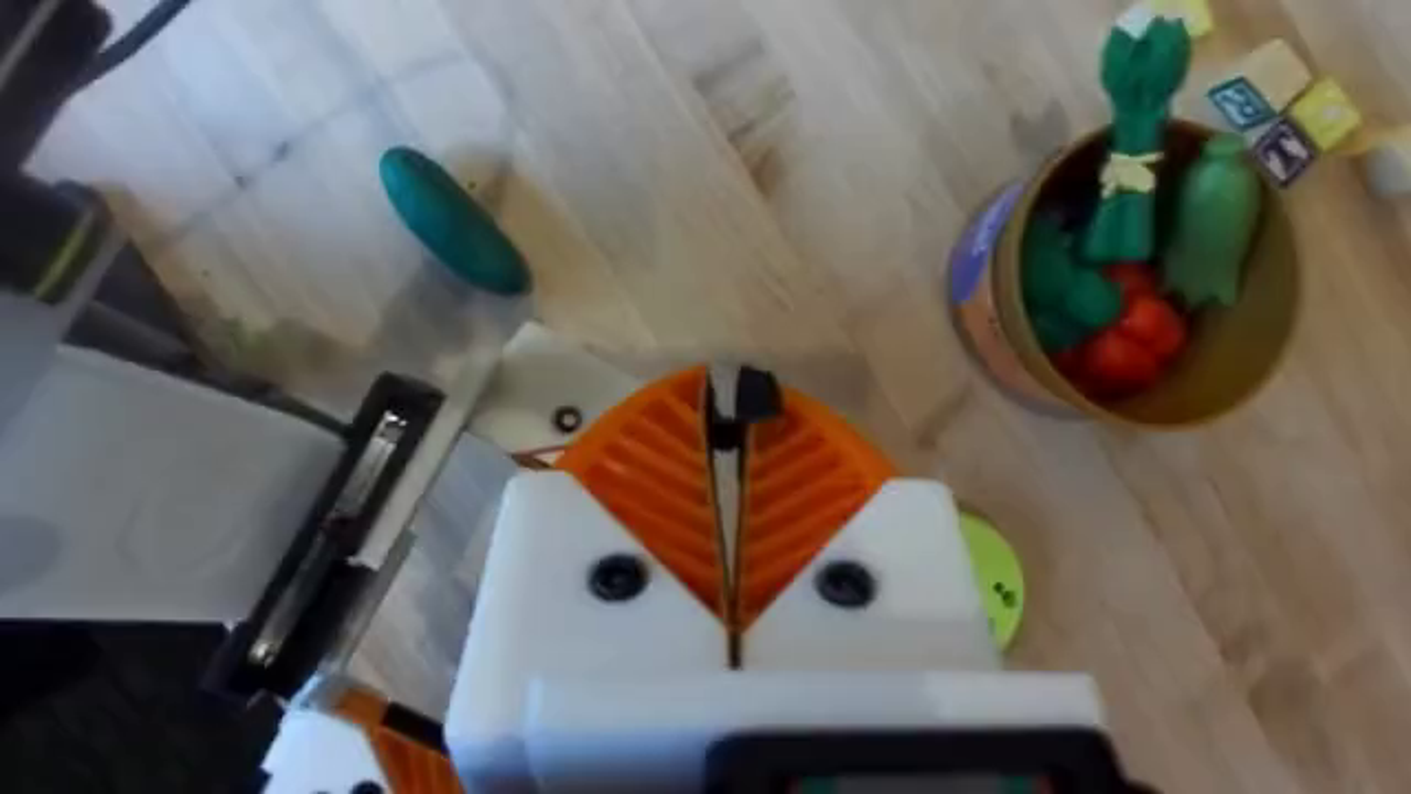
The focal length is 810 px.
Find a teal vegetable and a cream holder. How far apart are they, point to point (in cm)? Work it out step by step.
Teal vegetable: at (453, 212), depth ≈ 40.0 cm
Cream holder: at (541, 409), depth ≈ 25.3 cm
Gap across the image ≈ 12.0 cm
Depth gap = 40.0 − 25.3 = 14.7 cm
Total distance = √(gap across the image² + depth gap²) = √(12.0² + 14.7²) = 19.0 cm
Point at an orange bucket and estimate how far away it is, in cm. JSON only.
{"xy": [1147, 274], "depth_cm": 40.5}
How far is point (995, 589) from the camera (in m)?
0.442
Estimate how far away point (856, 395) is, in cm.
44.9
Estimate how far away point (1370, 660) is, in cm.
48.7
